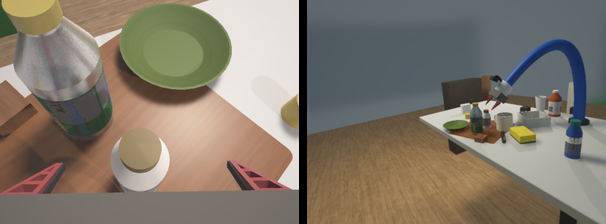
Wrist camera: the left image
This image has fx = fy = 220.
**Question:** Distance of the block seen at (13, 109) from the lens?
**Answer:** 0.247 metres.

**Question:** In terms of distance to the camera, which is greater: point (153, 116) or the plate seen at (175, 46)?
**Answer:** The plate seen at (175, 46).

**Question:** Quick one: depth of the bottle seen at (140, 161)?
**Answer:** 0.150 metres.

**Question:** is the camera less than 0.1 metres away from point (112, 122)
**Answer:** Nope.

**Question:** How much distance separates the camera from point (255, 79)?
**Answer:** 0.307 metres.

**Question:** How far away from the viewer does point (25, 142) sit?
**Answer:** 0.255 metres.

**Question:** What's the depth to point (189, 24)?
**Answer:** 0.333 metres.

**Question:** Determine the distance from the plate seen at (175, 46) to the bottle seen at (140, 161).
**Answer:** 0.218 metres.

